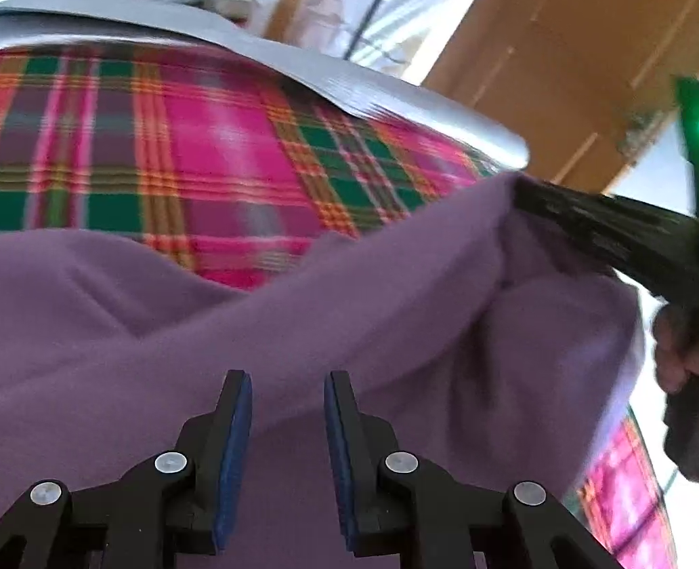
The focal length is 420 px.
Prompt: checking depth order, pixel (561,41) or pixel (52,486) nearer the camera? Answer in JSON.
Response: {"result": "pixel (52,486)"}

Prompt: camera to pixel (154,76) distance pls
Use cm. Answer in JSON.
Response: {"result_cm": 33.3}

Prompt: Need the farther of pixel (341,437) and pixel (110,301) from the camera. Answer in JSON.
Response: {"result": "pixel (110,301)"}

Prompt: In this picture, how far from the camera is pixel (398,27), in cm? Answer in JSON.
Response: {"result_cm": 155.1}

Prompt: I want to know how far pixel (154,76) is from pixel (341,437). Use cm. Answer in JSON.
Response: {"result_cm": 38.2}

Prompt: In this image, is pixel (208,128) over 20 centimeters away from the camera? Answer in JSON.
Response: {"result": true}

